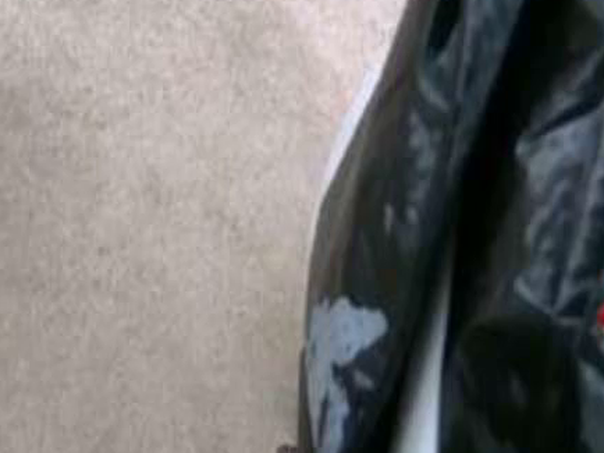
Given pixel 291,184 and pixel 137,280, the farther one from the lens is pixel 291,184.
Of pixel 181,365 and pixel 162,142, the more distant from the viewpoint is pixel 162,142.
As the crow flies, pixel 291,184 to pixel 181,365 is 0.204 metres.
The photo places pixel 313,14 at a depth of 0.804 metres.
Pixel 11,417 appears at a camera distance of 0.431 metres.
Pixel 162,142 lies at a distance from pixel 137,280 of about 0.110 metres.
